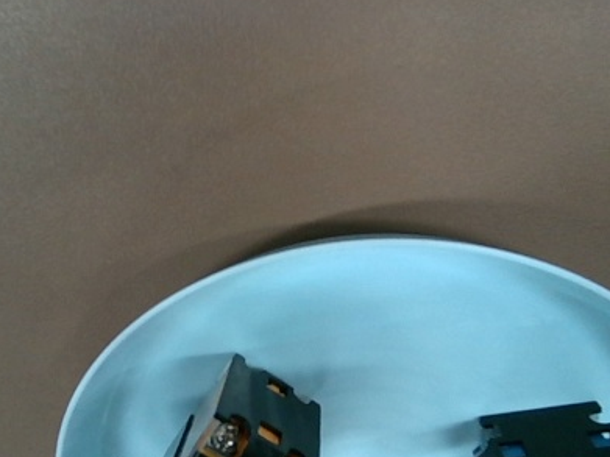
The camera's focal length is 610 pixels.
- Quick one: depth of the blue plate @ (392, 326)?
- Its depth is about 16.3 cm.
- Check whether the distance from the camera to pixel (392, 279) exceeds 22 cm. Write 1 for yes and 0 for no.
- 0
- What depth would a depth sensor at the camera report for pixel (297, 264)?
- The camera is 15.2 cm from pixel (297, 264).
